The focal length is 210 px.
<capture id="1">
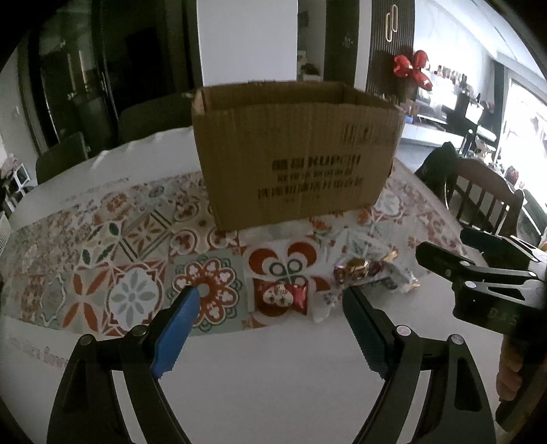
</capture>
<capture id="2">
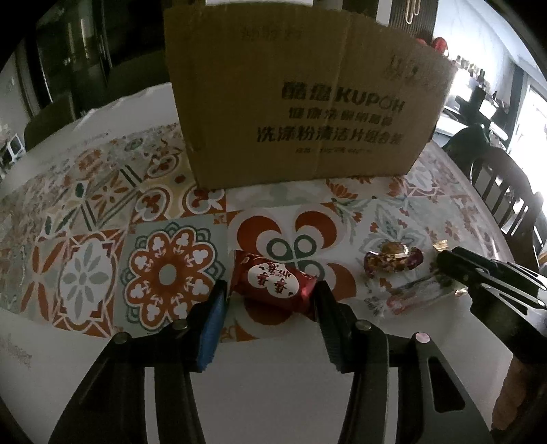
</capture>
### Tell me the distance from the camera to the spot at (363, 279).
Somewhere near 0.136 m.

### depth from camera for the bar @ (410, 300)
The bar @ (410, 300) sits about 0.118 m away.

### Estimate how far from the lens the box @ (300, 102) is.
Approximately 0.117 m.

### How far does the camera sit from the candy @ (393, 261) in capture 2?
I'd say 0.127 m.

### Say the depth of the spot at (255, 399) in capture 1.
0.134 m, roughly.

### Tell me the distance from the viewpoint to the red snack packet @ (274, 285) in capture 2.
About 0.105 m.

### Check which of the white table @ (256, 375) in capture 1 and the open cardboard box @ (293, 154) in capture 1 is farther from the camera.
It would be the open cardboard box.

